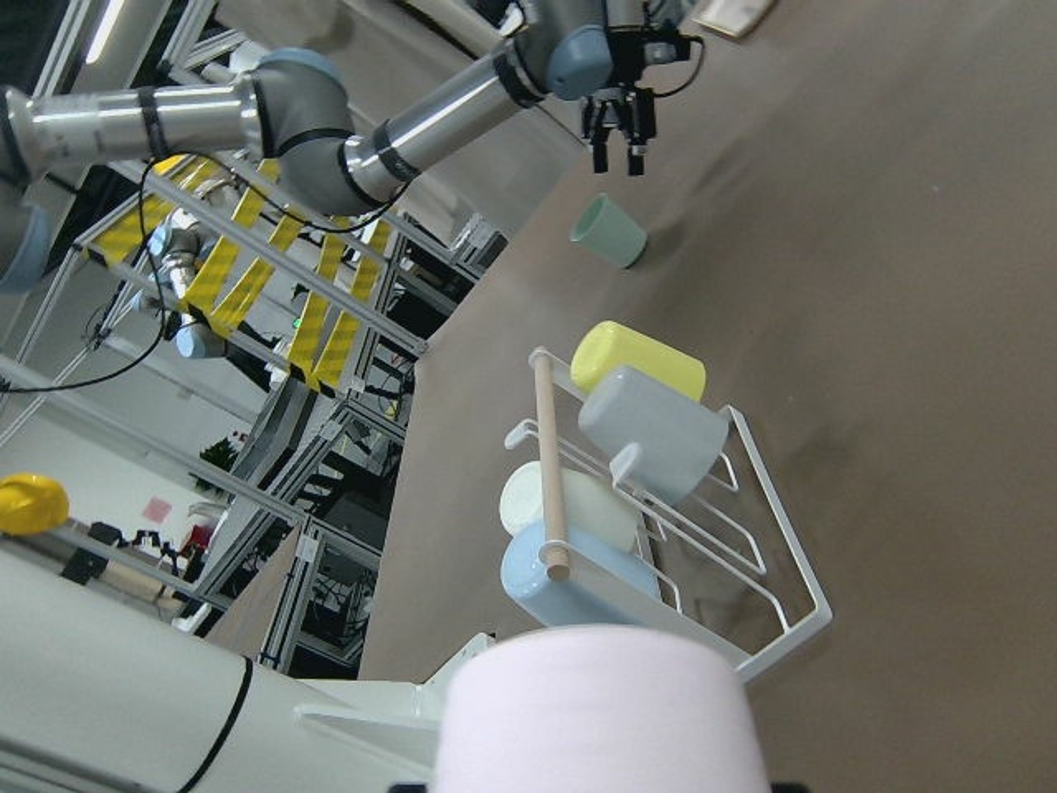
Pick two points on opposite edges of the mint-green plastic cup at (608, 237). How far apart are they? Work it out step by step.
Real size ≈ 6.3 cm
Endpoints: (597, 253), (625, 214)
Size in pixels = √((625 − 597)² + (253 − 214)²) = 48 px
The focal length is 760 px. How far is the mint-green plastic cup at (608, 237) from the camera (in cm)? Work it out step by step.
Distance from the camera = focal length × real size ÷ size in pixels = 760 × 6.3 ÷ 48 = 99.8 cm
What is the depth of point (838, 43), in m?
0.88
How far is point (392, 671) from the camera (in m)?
0.97
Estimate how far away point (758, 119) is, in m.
0.95
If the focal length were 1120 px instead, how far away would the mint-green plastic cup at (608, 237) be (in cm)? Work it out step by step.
Distance from the camera = focal length × real size ÷ size in pixels = 1120 × 6.3 ÷ 48 = 147.0 cm
